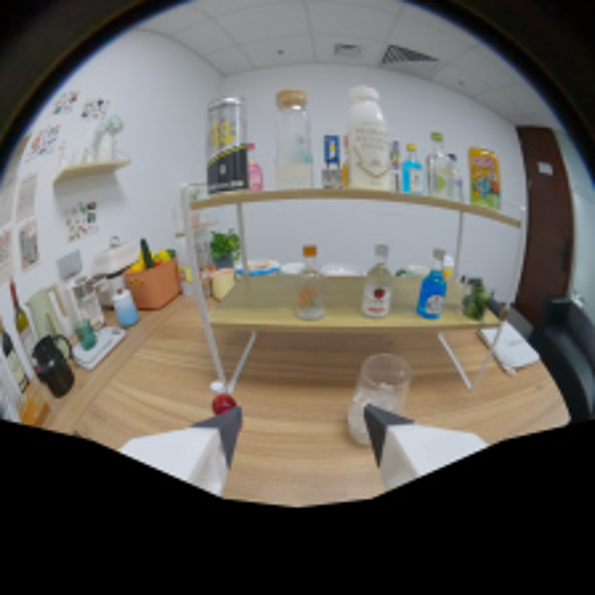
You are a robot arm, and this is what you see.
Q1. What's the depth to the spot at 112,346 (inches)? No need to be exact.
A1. about 19 inches

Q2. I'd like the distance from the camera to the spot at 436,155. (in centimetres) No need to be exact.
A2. about 21 centimetres

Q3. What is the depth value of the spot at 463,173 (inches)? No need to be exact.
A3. about 61 inches

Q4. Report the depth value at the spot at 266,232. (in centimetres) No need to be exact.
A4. about 206 centimetres

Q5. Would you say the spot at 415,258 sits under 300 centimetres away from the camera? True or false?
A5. true

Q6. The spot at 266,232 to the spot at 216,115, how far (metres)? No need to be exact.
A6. about 1.90 metres

